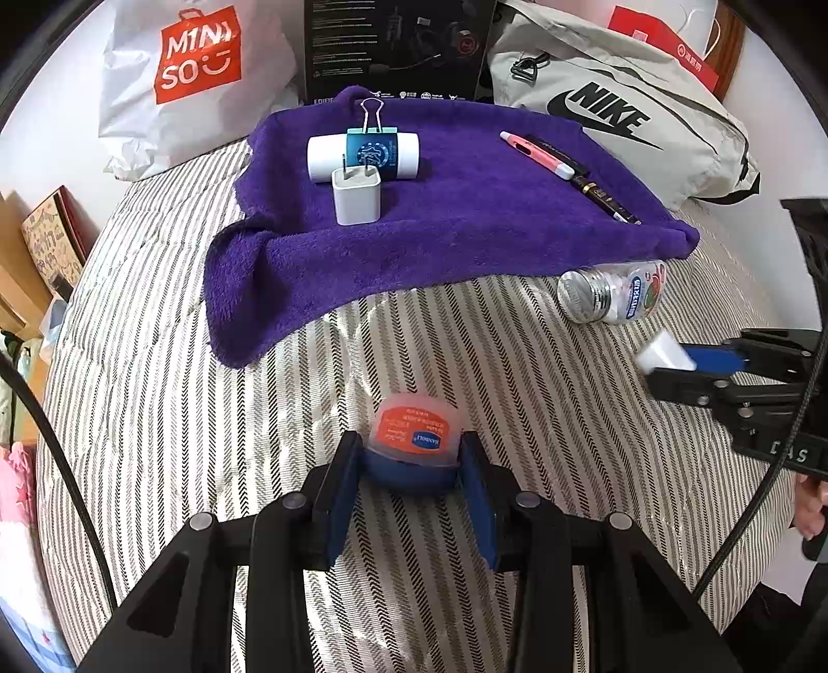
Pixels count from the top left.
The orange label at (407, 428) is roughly 16 millimetres across.
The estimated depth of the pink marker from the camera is 230 millimetres.
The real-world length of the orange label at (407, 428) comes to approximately 25 millimetres.
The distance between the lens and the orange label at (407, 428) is 112 millimetres.
